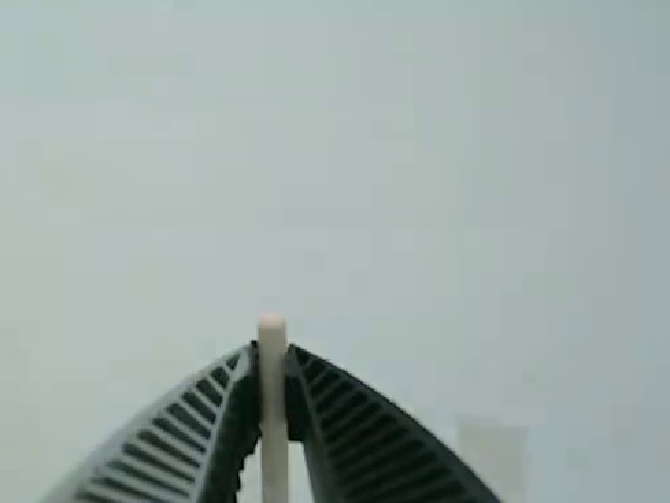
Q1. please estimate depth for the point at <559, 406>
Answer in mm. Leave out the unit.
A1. 491

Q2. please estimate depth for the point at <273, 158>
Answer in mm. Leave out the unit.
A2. 498

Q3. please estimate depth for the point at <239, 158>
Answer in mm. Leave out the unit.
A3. 492

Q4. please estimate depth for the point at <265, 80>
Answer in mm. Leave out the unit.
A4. 514

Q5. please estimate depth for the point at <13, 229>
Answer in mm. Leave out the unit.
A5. 445

